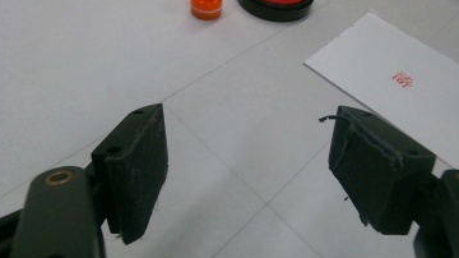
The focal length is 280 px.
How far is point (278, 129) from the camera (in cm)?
17.0
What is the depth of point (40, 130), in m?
0.150
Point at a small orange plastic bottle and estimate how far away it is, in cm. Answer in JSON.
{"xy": [207, 12], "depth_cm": 21.6}
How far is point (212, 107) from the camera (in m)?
0.173
